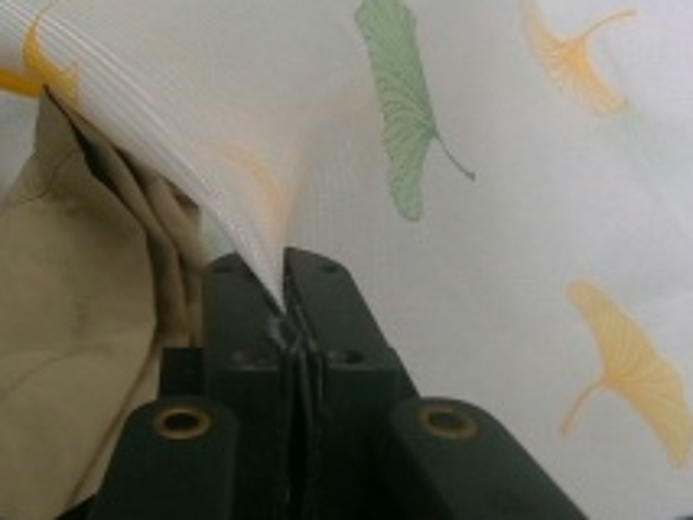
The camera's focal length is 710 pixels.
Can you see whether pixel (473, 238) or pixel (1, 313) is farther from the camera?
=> Pixel (473, 238).
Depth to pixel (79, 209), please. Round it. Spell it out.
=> Seventeen centimetres.
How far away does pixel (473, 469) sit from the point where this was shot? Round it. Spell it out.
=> Seven centimetres.
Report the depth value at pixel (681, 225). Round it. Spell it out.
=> Twenty-six centimetres.
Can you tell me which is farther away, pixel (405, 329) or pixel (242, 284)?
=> Pixel (405, 329).
